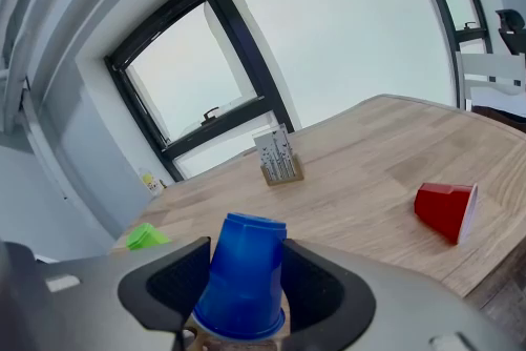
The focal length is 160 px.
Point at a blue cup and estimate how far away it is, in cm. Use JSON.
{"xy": [244, 269], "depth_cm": 8.5}
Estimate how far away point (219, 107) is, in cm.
102.6
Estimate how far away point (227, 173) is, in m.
0.646
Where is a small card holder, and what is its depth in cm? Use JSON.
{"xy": [278, 158], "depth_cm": 39.4}
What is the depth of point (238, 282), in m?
0.082
